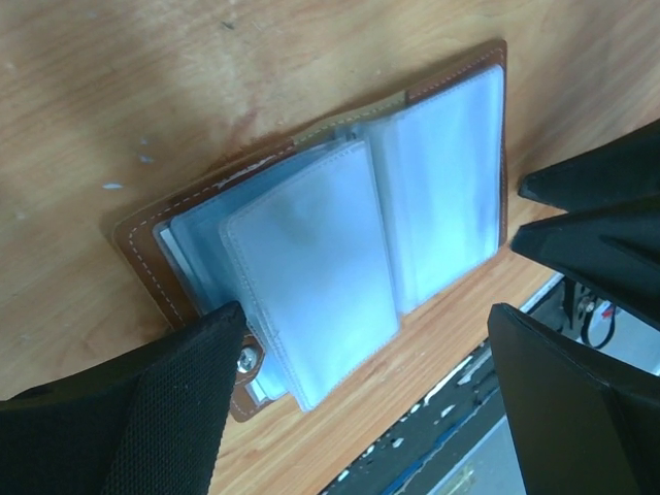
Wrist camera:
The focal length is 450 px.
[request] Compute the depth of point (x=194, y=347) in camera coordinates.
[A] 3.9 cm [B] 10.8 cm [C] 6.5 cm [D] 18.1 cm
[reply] [B]
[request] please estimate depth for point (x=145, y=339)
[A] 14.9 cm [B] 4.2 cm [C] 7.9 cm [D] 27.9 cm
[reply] [A]
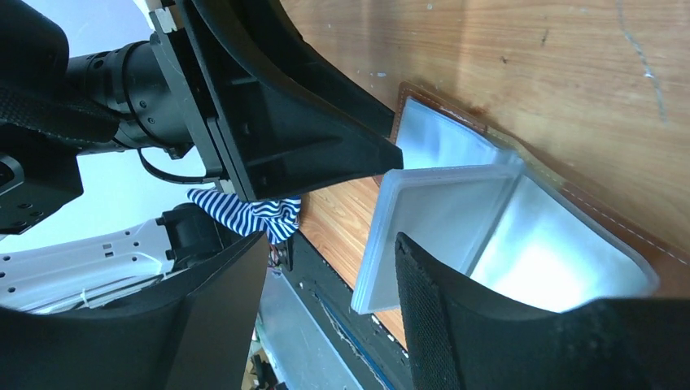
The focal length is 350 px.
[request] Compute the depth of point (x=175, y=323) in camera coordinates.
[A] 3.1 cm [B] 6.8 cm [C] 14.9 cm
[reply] [B]
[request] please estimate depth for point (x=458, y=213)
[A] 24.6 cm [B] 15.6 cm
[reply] [B]
